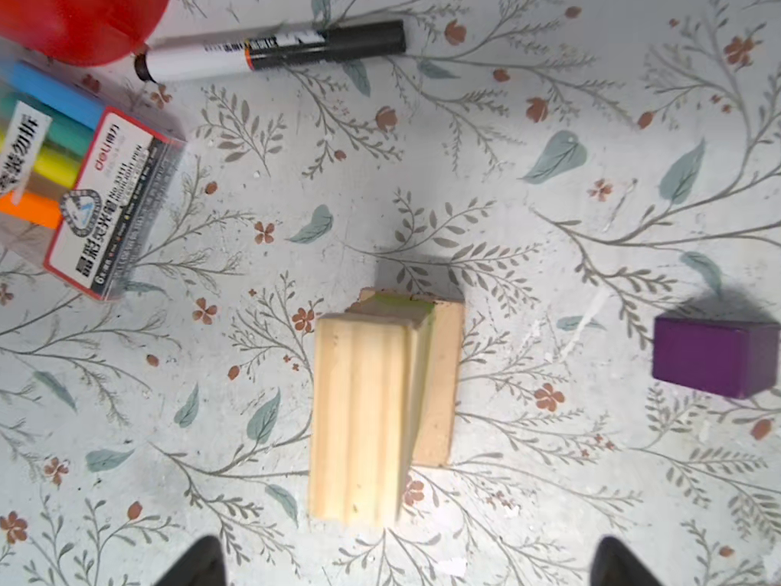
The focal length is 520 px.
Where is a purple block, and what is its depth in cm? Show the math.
Position in the image: (717, 353)
Opposite edges: (712, 393), (717, 320)
Size in the image = sqrt((717 - 712)**2 + (393 - 320)**2) = 73 px
Actual size ~ 3.2 cm
Depth = focal length * actual size / size in the image = 520 * 3.2 / 73 = 22.8 cm
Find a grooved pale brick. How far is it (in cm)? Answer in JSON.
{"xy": [366, 403], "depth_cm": 16.0}
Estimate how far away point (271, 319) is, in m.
0.287
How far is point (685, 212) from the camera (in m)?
0.254
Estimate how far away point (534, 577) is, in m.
0.273
